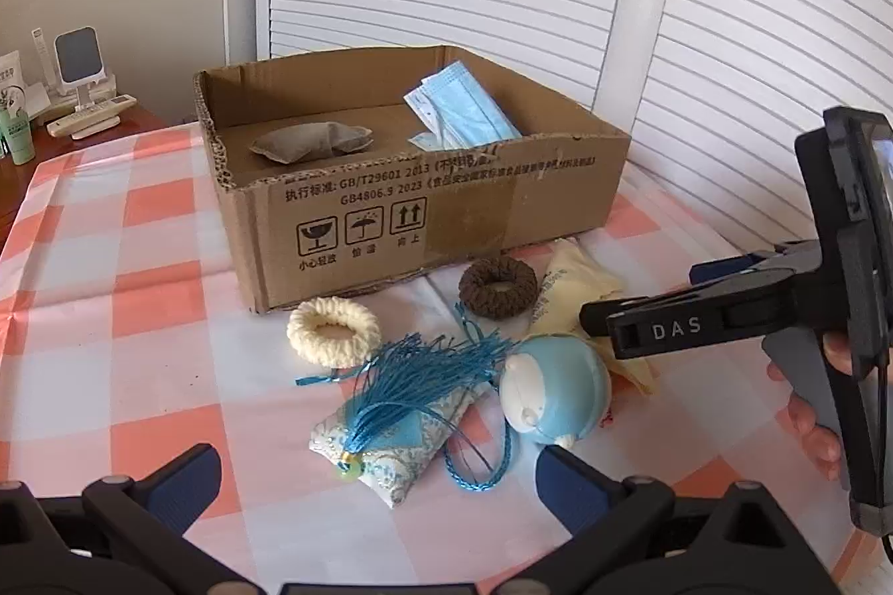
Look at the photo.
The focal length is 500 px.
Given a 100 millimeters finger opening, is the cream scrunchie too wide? No.
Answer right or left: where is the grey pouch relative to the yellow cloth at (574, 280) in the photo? Left.
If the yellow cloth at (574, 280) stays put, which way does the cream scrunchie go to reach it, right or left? Right.
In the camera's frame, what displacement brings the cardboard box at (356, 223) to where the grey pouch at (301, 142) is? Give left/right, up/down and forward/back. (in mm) Left 44 millimeters / up 82 millimeters / forward 94 millimeters.
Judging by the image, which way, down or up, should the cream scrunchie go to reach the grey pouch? Up.
